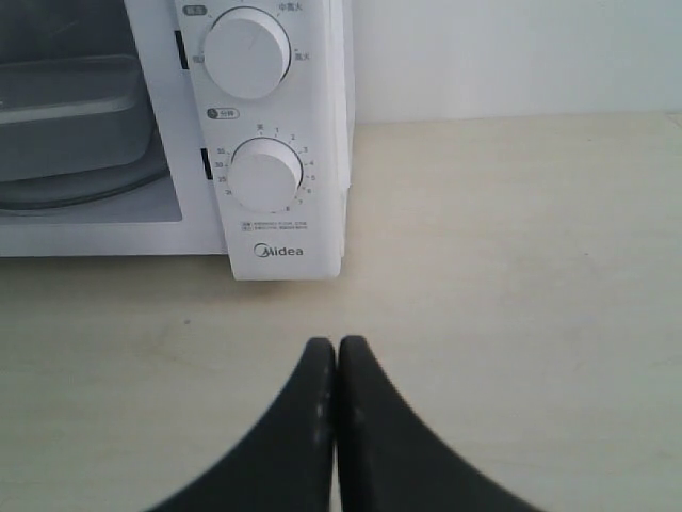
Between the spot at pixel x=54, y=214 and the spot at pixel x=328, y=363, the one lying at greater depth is the spot at pixel x=54, y=214.
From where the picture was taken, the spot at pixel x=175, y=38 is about 0.308 m away.
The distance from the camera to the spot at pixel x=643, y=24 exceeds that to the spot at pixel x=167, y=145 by 0.217 m.
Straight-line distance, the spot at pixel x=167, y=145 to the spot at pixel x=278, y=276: 0.120 m.
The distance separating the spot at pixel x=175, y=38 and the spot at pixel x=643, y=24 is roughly 0.515 m.
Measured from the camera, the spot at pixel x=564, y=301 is 0.376 m away.
